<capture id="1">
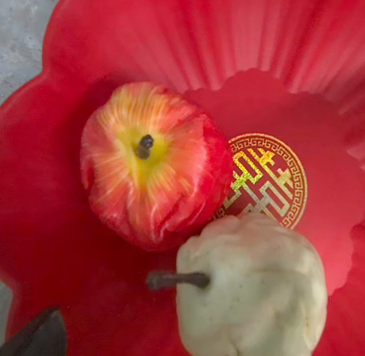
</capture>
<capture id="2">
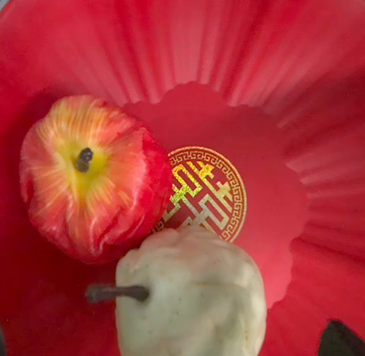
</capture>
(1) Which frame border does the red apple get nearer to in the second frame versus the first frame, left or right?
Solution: left
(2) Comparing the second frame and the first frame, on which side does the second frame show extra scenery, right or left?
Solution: right
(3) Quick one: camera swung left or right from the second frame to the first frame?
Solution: left
